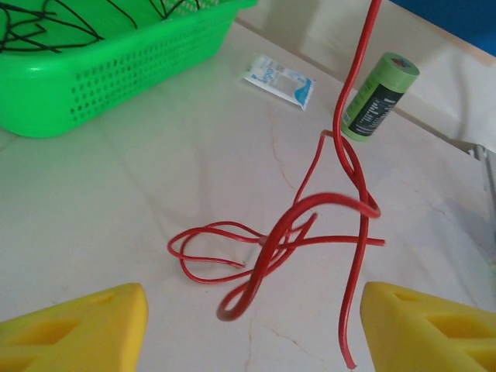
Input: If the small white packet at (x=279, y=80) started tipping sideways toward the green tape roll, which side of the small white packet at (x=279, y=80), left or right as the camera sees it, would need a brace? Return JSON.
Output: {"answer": "right"}
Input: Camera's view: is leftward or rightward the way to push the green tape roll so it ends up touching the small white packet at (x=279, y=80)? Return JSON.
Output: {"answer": "leftward"}
